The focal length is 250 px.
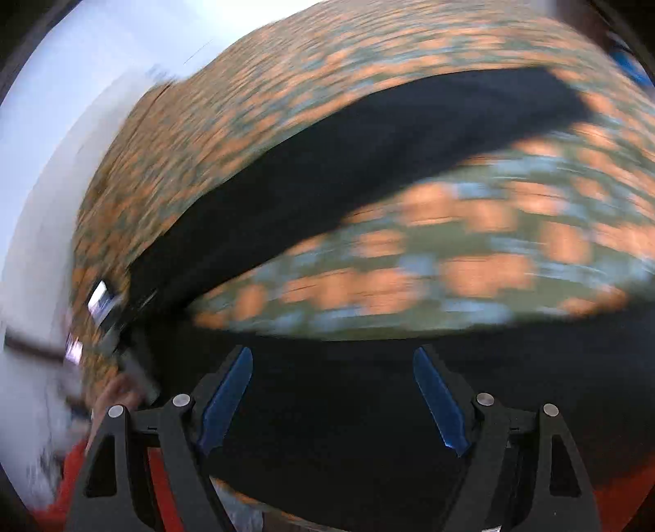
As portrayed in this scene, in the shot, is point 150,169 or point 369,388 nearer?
point 369,388

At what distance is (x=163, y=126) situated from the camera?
780mm

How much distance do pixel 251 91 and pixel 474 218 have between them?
569 millimetres

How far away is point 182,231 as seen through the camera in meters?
0.363

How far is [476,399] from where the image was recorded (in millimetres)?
69

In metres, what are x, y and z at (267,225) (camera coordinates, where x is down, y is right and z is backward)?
(-0.063, -0.071, -0.270)

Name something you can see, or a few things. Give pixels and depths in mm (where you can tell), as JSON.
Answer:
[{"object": "red sleeve", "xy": [66, 482]}, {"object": "pants", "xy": [368, 155], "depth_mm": 238}]

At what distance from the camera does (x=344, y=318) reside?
0.201 m

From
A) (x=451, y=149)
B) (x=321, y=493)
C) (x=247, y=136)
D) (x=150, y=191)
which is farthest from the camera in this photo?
(x=150, y=191)

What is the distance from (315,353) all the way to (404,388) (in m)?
0.076

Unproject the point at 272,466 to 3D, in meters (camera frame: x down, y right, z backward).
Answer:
(0.168, -0.055, -0.180)

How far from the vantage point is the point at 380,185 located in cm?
22.3

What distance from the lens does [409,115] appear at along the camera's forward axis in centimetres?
22.9

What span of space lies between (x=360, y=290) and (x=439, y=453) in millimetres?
141

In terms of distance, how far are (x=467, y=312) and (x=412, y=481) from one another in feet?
0.421

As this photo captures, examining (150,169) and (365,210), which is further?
(150,169)

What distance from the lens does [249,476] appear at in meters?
0.186

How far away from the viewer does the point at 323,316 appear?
210 millimetres
